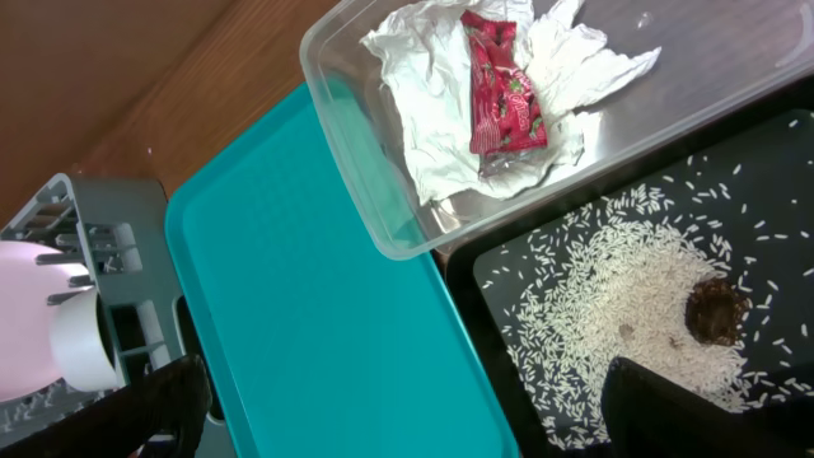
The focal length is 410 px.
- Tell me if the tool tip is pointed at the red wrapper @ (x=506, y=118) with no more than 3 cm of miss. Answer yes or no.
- no
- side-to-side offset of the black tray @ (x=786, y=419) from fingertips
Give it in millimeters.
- I'd say 240 mm to the right.
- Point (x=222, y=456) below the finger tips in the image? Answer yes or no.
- Yes.
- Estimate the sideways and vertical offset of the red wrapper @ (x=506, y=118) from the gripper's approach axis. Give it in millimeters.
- It's 71 mm to the right and 21 mm up in the gripper's frame.
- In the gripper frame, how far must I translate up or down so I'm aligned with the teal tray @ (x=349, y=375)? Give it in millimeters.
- For the arm to point straight at the teal tray @ (x=349, y=375), its up/down shift in the end effector's frame is 226 mm down.
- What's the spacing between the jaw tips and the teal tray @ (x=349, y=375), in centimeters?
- About 32.8 cm from the teal tray @ (x=349, y=375).
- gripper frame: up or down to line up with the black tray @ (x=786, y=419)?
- For pointing at the black tray @ (x=786, y=419), the required vertical shift in the gripper's frame is down.
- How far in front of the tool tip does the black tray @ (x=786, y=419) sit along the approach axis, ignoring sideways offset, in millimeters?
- Around 114 mm to go.
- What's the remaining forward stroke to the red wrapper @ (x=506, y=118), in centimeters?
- About 22.2 cm along the axis.
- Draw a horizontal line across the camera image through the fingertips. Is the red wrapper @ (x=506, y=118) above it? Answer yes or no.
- Yes.
